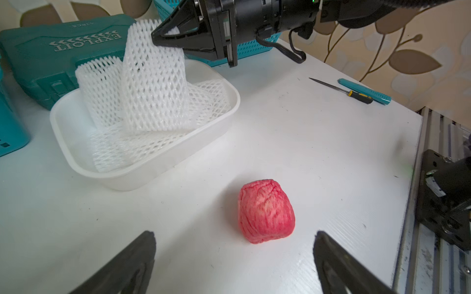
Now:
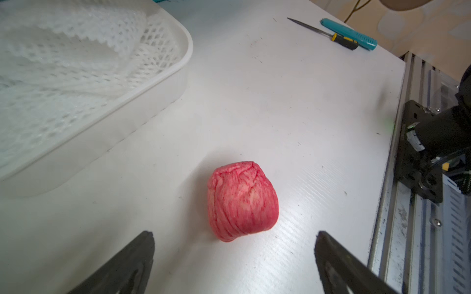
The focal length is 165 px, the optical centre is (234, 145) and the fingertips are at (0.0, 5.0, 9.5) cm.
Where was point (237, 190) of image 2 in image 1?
[255, 201]
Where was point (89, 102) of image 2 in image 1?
[172, 134]
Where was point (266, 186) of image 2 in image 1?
[280, 199]
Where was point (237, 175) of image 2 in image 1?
[256, 189]
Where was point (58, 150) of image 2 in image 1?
[151, 162]
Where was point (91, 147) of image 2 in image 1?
[165, 162]
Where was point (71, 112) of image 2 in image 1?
[162, 139]
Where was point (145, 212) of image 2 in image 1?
[195, 214]
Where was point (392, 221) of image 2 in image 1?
[416, 260]
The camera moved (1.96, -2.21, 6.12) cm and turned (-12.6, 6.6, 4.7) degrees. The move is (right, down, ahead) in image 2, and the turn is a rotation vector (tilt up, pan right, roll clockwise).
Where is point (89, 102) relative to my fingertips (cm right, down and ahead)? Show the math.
Match in image 1: (172, 134)
Lens distortion: small
Without the rotation = (172, 134) rotated by (12.6, -6.6, -4.7) degrees = (144, 101)
Parallax in x = 144 − 89 = 55 px
Pixels from centre = 144 − 234 = -90 px
Depth = (focal length × move right − pixels from centre × move ahead) ÷ parallax = (165 × 1.96 − (-90) × 6.12) ÷ 55 = (323.4 − (-550.8)) ÷ 55 = 874.2 ÷ 55 = 15.9 cm
Right of the camera ≈ -14.1 cm
Down from the camera ≈ -3.9 cm
Offset = (right, down, depth) − fingertips = (-14.1, -3.9, 15.9) − (0.0, 5.0, 9.5) = (-14.1, -8.9, 6.4) cm
Between the fingers? no
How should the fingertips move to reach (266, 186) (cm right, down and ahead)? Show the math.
Match in image 1: (280, 199)
Lens distortion: small, but non-square pixels can throw off triangulation
Depth by eye ≈ 14.7 cm
Right of the camera ≈ 2.8 cm
Down from the camera ≈ 3.4 cm
Offset = (right, down, depth) − fingertips = (2.8, 3.4, 14.7) − (0.0, 5.0, 9.5) = (2.8, -1.6, 5.2) cm
Between the fingers? no
